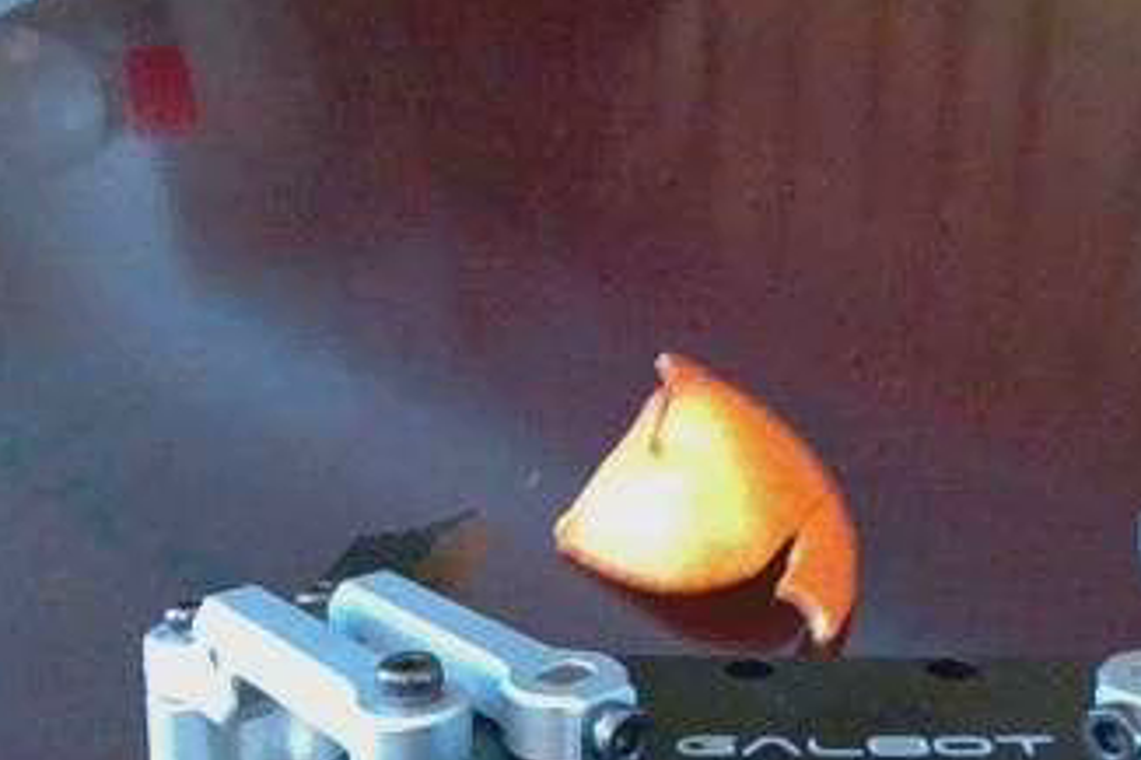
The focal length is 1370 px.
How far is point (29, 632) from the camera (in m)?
0.229
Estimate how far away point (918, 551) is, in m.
0.244
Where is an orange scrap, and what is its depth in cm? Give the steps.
Position in the image: (705, 502)
Edge pixels: (612, 449), (858, 590)
Span in pixels = √((858 − 612)² + (590 − 449)²) = 284 px
Physical span ≈ 5.0 cm
Depth = focal length × physical span / span in pixels = 1370 × 5.0 / 284 = 24.1 cm
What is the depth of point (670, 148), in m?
0.370
